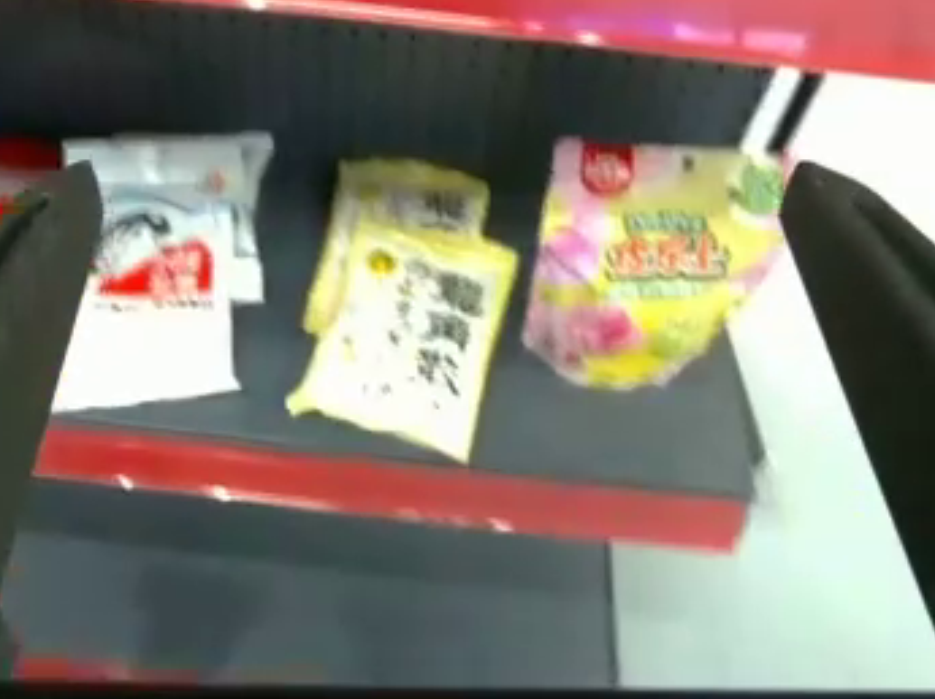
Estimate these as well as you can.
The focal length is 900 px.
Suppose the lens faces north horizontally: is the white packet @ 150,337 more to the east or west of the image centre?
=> west
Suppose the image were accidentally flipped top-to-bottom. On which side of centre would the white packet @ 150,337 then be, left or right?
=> left
